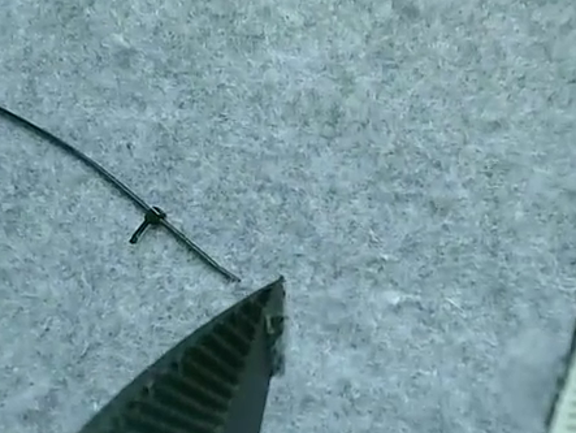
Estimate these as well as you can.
camera-to-pixel [392, 1] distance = 16.9cm
extra depth of pixel [29, 152] over pixel [421, 216] = 3.2cm
pixel [108, 112] z-depth = 19.2cm
pixel [376, 416] distance from viewpoint = 17.5cm
distance from camera to pixel [294, 353] = 18.0cm
measured depth of pixel [121, 90] = 19.1cm
